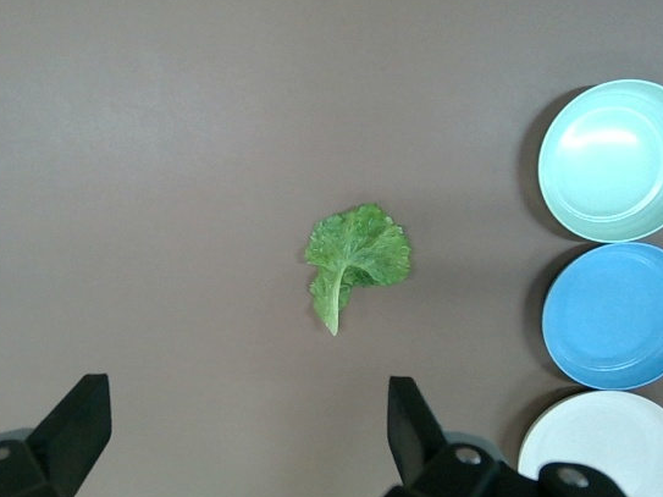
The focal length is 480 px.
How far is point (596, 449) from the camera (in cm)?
64.8
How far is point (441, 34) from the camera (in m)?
0.583
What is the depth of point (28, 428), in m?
0.672
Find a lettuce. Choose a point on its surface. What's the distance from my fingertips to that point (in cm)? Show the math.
Where the fingertips would meet: at (248, 404), depth ≈ 16.4 cm
Lettuce: at (357, 249), depth ≈ 61.0 cm
Forward = object depth - fingertip depth = 61.0 - 16.4 = 44.6 cm
Right of the fingertips ≈ 11.1 cm
Down from the fingertips ≈ -3.1 cm
Straight-line distance = √(forward² + right² + down²) = √(44.6² + 11.1² + (-3.1)²) = 46.1 cm
